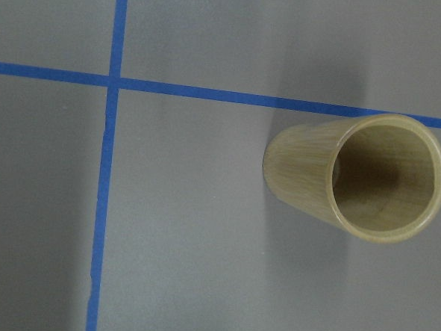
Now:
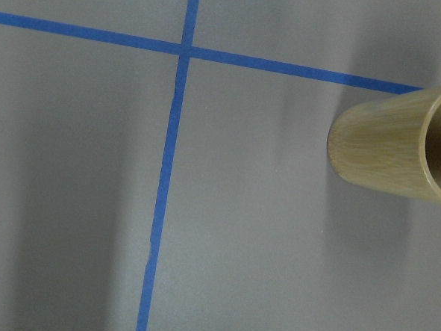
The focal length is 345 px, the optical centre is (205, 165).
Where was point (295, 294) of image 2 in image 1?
[240, 315]
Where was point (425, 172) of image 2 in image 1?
[334, 209]
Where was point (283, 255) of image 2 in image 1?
[226, 279]
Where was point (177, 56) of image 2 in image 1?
[105, 88]
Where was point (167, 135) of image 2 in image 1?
[101, 168]
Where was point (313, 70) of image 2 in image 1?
[243, 95]
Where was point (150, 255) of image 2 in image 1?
[91, 289]
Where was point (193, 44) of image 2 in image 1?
[121, 75]
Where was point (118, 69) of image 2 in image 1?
[45, 105]
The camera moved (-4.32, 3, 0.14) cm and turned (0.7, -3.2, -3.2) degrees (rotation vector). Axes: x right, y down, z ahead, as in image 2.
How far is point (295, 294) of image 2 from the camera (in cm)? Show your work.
In image 1: (240, 315)
Lens distortion: small
With the camera's turn undone = (240, 315) rotated by (-0.7, 3.2, 3.2) degrees = (251, 323)
Parallax in x = 251 − 295 = -44 px
Pixels from centre = 251 − 205 = 46 px
Depth = (focal length × move right − pixels from centre × move ahead) / parallax = (345 × (-4.32) − 46 × 0.14) / (-44) = (-1490.4 − 6.44) / (-44) = -1496.84 / (-44) = 34.0 cm
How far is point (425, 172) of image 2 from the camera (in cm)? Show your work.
In image 1: (334, 209)
Lens distortion: small
With the camera's turn undone = (334, 209) rotated by (-0.7, 3.2, 3.2) degrees = (354, 222)
Parallax in x = 354 − 425 = -71 px
Pixels from centre = 354 − 205 = 149 px
Depth = (focal length × move right − pixels from centre × move ahead) / parallax = (345 × (-4.32) − 149 × 0.14) / (-71) = (-1490.4 − 20.86) / (-71) = -1511.26 / (-71) = 21.3 cm
